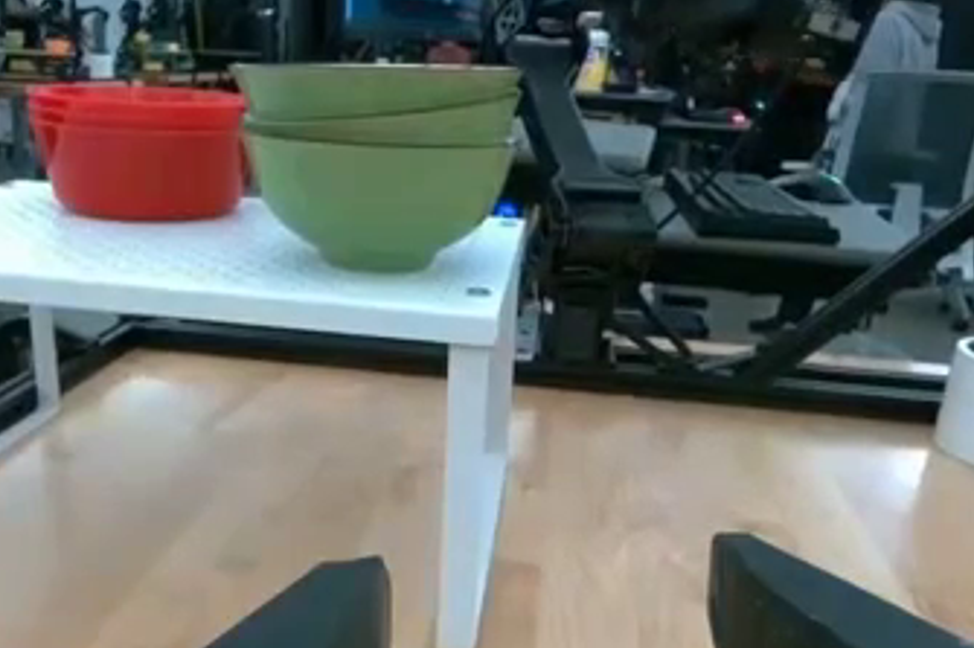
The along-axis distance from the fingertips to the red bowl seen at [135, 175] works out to 15 inches.
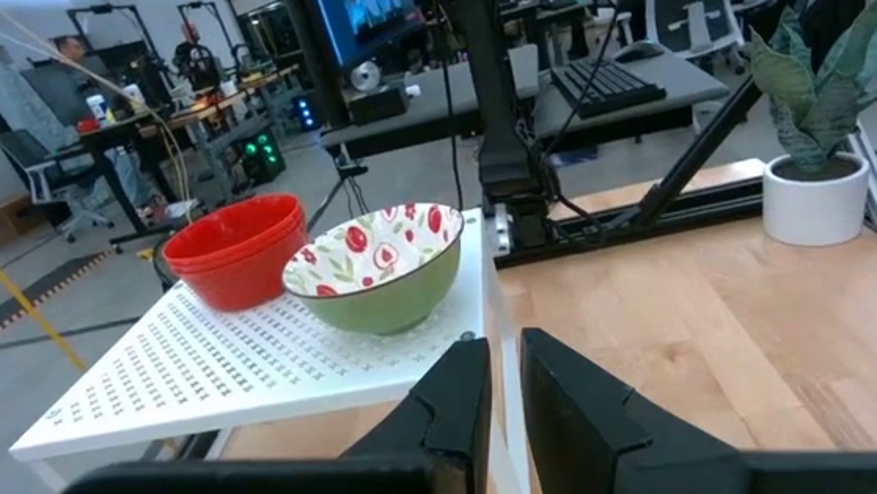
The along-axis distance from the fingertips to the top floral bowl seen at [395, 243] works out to 11 inches.
